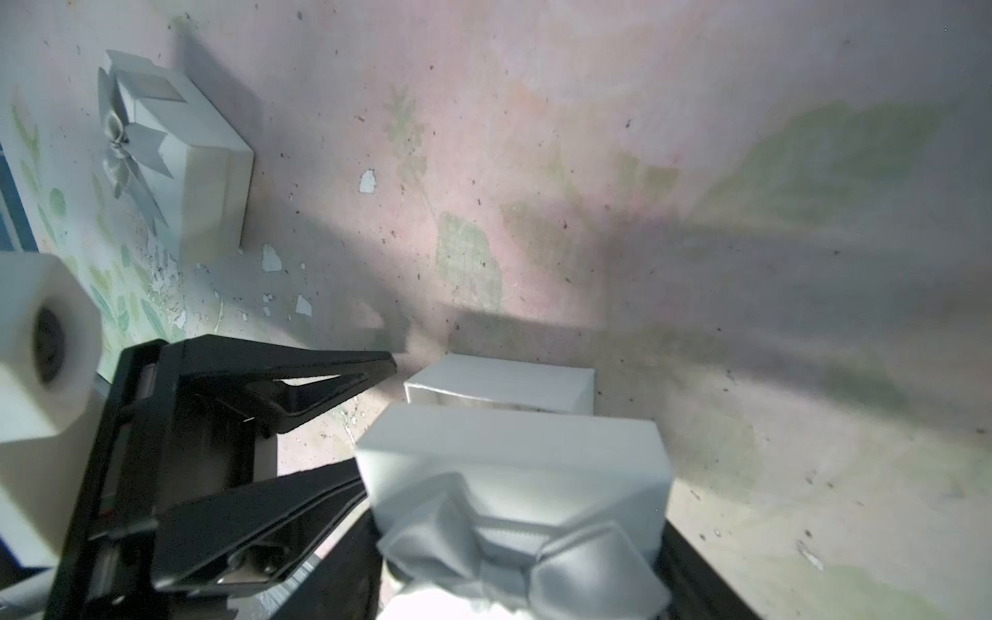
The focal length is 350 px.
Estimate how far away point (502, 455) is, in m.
0.074
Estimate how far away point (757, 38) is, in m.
0.095
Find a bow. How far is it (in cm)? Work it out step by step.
Pixel: (590, 577)
Endpoints: (383, 537), (664, 585)
Apparent size = sqrt((664 - 383)^2 + (585 - 537)^2) = 285 px
Actual size: about 5.7 cm
Depth = focal length * actual size / apparent size = 350 * 5.7 / 285 = 7.0 cm
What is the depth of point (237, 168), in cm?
19.3
